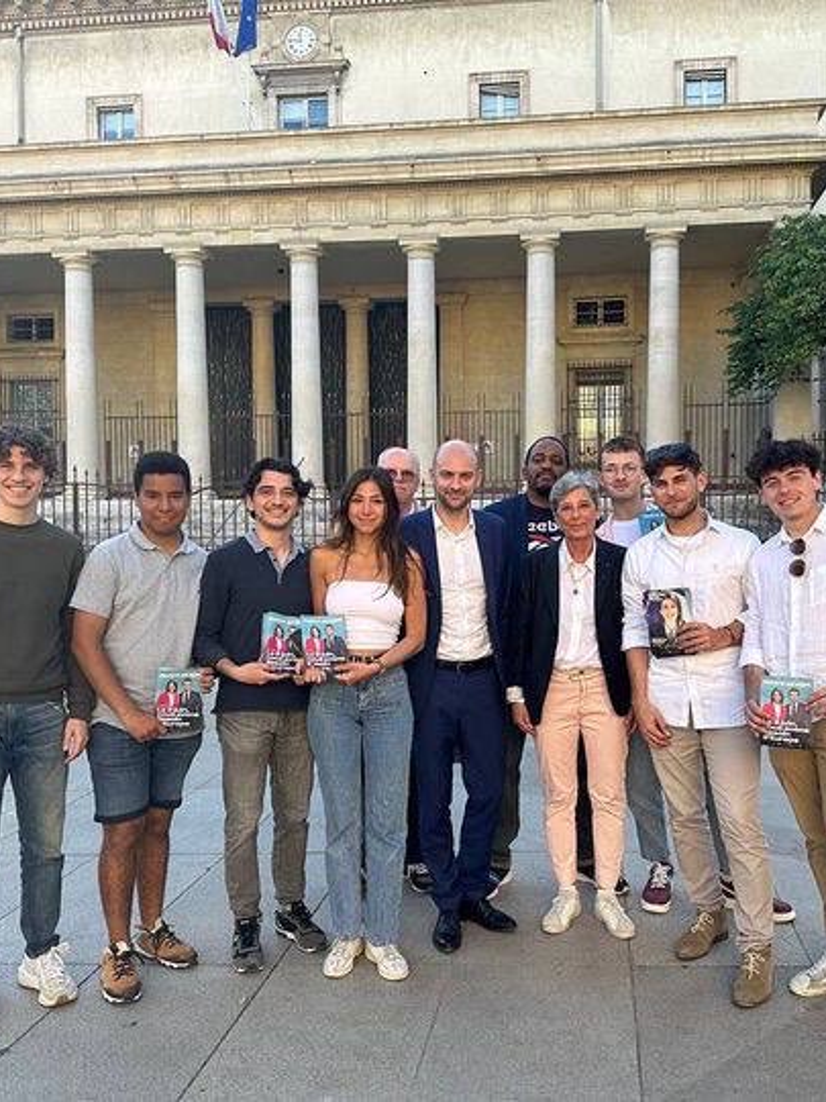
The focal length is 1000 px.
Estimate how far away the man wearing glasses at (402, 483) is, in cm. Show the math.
Opposite edges: (386, 448), (416, 510)
Real size ≈ 35.5 cm
Size in pixels = √((416 − 386)² + (510 − 448)²) = 69 px
Distance = focal length × real size ÷ size in pixels = 1000 × 35.5 ÷ 69 = 514.5 cm
